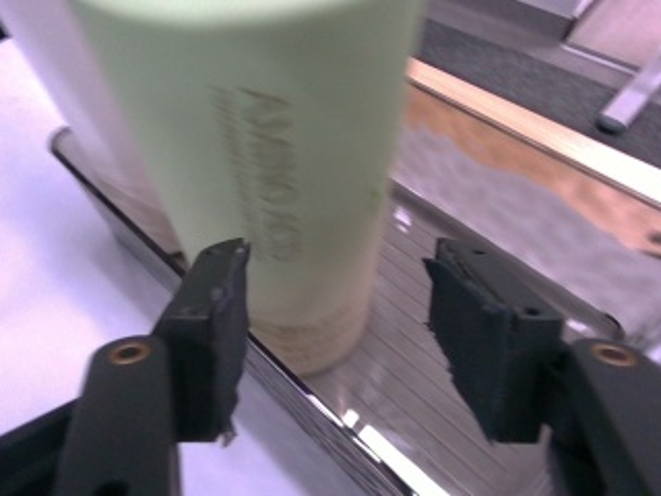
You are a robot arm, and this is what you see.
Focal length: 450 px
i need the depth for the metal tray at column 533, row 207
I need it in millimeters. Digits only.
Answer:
230
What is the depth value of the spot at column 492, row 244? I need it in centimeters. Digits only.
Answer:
26.6
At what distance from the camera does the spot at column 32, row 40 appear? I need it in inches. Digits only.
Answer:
5.8
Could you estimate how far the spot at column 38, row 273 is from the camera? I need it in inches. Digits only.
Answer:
10.1
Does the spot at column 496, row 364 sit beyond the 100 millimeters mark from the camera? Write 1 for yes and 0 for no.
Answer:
0
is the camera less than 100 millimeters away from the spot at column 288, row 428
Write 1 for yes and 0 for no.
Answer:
0
